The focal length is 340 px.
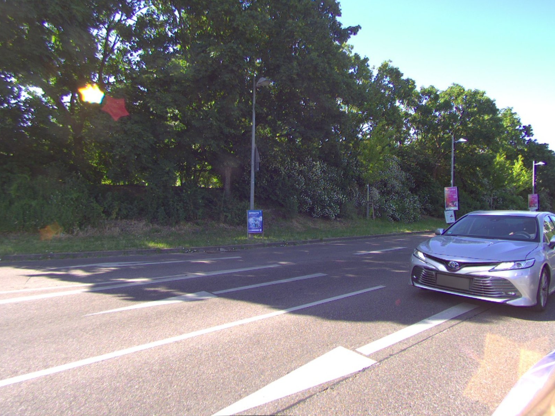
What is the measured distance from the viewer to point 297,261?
934 cm

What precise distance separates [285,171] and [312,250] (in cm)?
897

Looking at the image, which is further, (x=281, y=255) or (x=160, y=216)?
(x=160, y=216)

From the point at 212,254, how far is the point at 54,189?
317 inches

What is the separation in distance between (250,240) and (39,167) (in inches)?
452

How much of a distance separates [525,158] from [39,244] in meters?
64.5

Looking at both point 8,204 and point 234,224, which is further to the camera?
point 234,224

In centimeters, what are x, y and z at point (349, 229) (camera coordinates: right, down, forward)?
(376, 107, 1836)

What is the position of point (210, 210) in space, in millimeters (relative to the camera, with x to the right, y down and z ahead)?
(-3211, 110, 16336)

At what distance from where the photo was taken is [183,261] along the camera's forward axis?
29.4 ft

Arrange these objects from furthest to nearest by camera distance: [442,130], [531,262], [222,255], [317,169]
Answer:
[442,130] → [317,169] → [222,255] → [531,262]

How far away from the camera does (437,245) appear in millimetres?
5912

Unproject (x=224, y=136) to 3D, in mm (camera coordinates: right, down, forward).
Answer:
(-2207, -2860, 14203)

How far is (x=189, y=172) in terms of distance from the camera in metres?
18.6

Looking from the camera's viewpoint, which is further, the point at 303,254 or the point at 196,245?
the point at 196,245

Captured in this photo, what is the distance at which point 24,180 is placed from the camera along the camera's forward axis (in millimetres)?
11903

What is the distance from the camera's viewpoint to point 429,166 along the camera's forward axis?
32.9 metres

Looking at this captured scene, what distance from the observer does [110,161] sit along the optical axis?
15172mm

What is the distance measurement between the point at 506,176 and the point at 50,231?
4007cm

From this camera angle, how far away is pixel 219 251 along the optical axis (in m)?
11.5

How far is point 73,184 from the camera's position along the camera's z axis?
12962 mm

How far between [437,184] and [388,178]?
619cm

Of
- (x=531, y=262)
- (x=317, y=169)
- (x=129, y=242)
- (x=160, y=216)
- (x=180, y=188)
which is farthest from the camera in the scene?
(x=317, y=169)
